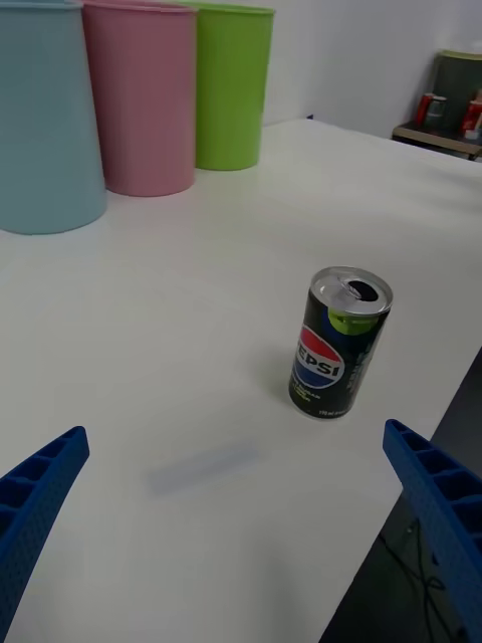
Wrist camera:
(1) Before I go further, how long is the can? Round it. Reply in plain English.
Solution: Along its longest axis, the can measures 0.11 meters.
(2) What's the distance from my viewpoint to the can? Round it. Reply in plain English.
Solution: The can lies at roughly 0.25 meters from the camera.
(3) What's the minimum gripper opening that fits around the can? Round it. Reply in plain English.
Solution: The true width of the can is 0.05 meters.
